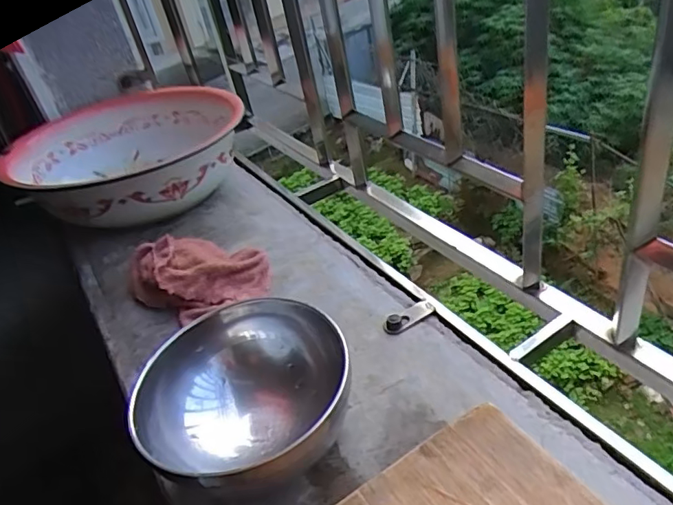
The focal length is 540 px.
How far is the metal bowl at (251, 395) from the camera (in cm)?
39.8
